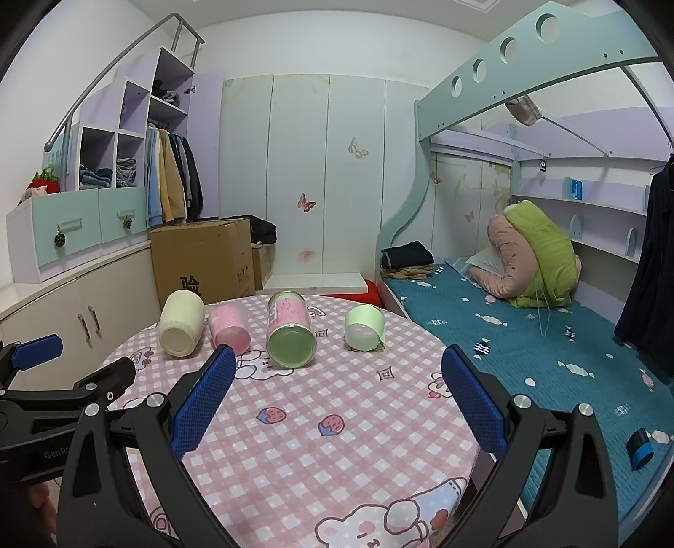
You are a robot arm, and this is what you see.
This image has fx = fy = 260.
Euclidean distance the small green cup at (364, 328) to the bed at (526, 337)	89.9 cm
the cream cup at (180, 323) camera depth	31.9 cm
the tall green-and-pink cup at (290, 329) est. width	5.9 cm
camera proximity the bed vs the pink cup at (229, 325)	the pink cup
